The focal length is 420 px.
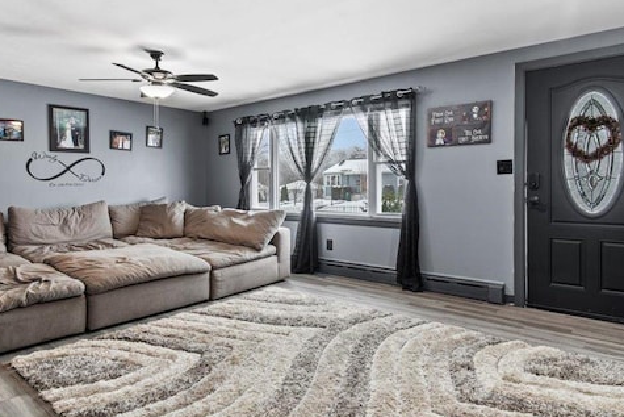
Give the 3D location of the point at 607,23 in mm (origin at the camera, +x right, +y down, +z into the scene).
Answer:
(2251, -1427, 3342)

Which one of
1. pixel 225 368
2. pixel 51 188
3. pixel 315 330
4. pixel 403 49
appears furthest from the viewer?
pixel 51 188

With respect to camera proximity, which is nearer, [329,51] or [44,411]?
[44,411]

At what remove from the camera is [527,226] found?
3.97 m

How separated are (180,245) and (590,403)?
3800 millimetres

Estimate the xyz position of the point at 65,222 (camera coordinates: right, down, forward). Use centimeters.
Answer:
(-288, 17, 464)

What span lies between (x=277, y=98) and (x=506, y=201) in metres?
3.16

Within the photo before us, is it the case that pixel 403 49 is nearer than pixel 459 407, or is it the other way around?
pixel 459 407

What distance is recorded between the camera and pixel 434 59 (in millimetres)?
4194

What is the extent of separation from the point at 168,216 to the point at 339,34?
3.20 m

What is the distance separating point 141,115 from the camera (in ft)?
18.9

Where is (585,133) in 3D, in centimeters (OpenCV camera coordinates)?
(227, -63, 367)

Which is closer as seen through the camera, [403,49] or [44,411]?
[44,411]

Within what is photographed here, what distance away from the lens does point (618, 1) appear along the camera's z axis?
2.96 metres

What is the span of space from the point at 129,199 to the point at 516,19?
494 cm

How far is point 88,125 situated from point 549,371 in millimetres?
5371

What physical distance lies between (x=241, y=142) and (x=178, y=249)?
2188mm

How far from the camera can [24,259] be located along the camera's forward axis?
3.76m

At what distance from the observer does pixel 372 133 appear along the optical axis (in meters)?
4.77

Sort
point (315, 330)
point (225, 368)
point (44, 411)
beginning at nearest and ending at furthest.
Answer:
point (44, 411), point (225, 368), point (315, 330)

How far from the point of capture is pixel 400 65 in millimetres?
4347

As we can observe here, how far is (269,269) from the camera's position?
4642 millimetres

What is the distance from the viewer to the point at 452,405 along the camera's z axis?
217 centimetres
